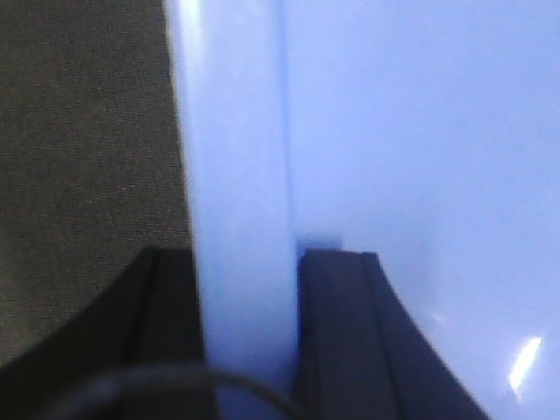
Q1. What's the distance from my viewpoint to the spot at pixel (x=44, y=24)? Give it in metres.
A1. 0.317m

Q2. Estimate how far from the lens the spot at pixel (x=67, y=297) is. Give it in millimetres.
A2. 314mm

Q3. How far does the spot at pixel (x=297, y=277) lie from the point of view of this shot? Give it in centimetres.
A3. 10.5cm

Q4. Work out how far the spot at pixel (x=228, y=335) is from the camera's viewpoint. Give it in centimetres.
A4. 9.3cm

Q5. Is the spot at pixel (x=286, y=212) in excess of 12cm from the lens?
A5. no

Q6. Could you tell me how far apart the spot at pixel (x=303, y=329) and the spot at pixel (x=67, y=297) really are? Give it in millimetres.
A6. 242mm

